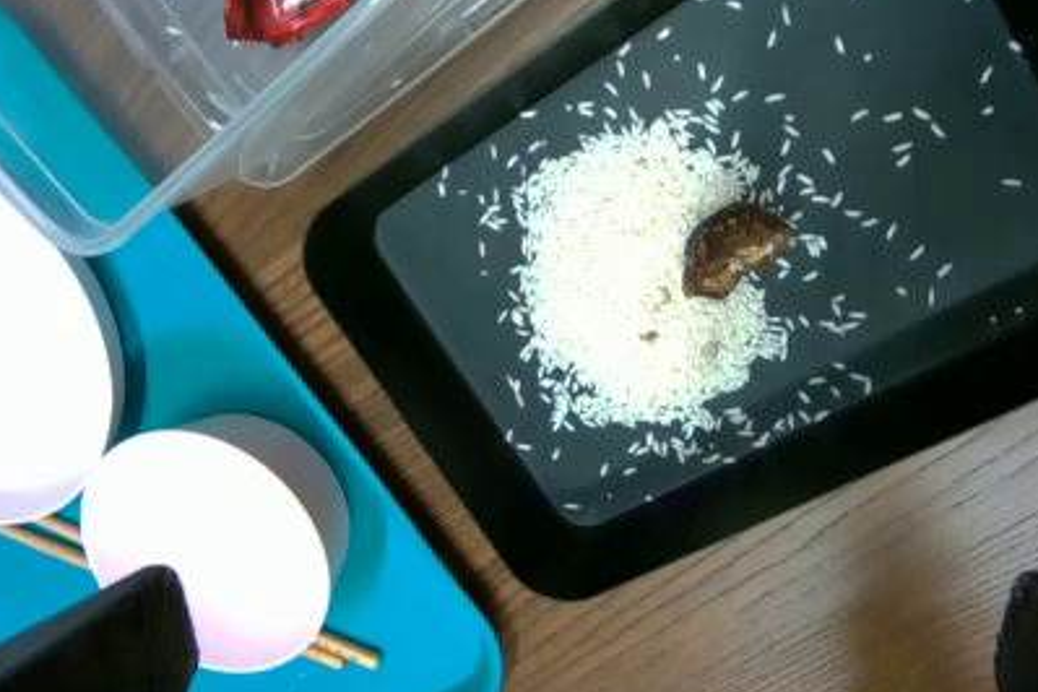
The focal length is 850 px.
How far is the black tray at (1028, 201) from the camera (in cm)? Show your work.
True span ≈ 19.6 cm
Edge pixels: (619, 2), (865, 472)
Span in pixels = √((865 - 619)² + (472 - 2)²) = 530 px
Depth = focal length × true span / span in pixels = 850 × 19.6 / 530 = 31.4 cm
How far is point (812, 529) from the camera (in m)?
0.355
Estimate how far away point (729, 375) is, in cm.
34.0
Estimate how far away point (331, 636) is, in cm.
42.4
